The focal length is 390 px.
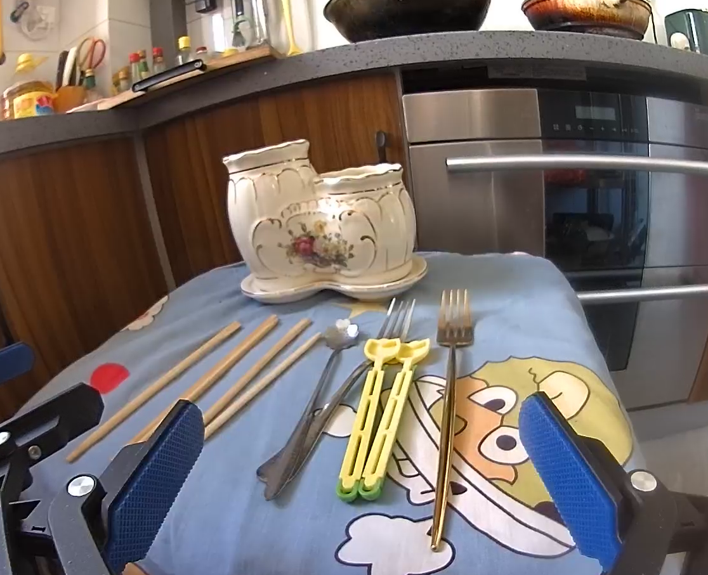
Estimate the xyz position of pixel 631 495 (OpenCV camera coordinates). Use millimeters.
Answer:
(56, 42, 56)

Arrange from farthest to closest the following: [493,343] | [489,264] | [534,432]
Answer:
[489,264] > [493,343] > [534,432]

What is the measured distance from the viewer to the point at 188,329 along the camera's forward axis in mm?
343

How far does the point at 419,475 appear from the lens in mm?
166

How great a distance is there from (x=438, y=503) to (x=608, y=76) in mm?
661

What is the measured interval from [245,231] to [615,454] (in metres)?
0.327

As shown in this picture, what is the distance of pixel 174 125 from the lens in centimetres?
59.6

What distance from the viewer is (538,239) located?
21.99 inches

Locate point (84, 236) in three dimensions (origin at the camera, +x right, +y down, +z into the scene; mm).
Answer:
(-423, -82, 504)

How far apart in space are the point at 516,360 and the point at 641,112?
512 millimetres

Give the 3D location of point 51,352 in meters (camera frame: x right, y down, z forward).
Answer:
(-0.433, 0.090, 0.429)

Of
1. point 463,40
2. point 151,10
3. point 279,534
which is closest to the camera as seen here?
point 279,534

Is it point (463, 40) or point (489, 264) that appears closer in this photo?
point (489, 264)

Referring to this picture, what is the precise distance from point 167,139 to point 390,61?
41.0 cm

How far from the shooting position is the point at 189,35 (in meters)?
1.042

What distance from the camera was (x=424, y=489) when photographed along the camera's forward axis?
0.518 ft

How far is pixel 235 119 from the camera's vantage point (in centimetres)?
57.6

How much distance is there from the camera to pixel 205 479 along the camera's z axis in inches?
6.92

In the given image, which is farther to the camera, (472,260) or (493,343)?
(472,260)

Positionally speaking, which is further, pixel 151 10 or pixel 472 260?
pixel 151 10

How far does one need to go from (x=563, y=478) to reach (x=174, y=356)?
30.5 cm

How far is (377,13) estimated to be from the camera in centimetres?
61.2

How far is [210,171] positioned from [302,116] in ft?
0.622
